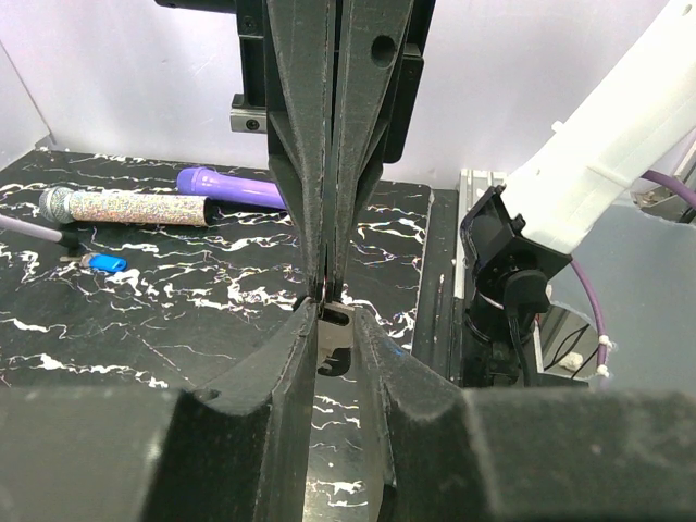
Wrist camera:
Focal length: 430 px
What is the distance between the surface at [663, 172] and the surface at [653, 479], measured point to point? 70.6 centimeters.
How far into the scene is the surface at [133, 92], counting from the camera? 67.4 centimeters.
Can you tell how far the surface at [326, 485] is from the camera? 34.0 centimeters.
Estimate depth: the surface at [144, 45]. 61.3 centimeters.
